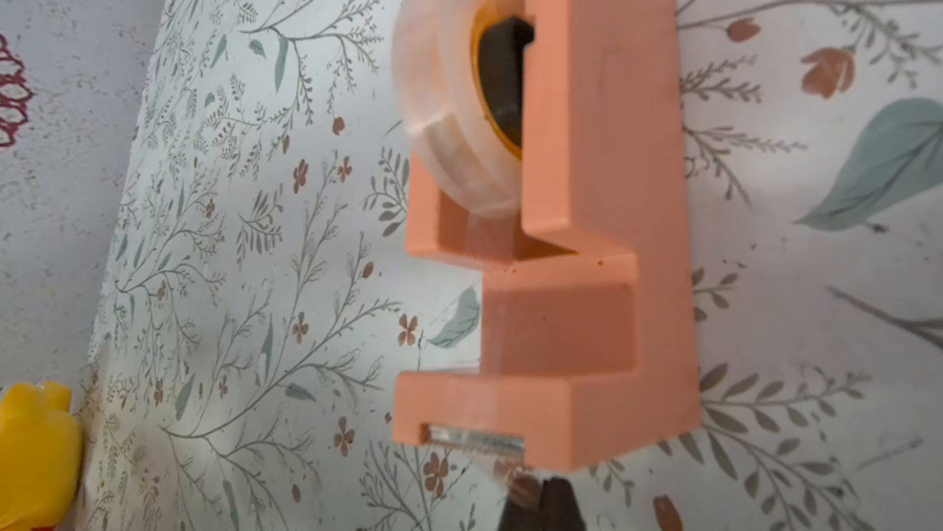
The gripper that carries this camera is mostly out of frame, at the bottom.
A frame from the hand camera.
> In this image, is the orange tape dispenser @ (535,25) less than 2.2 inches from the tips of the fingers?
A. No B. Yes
A
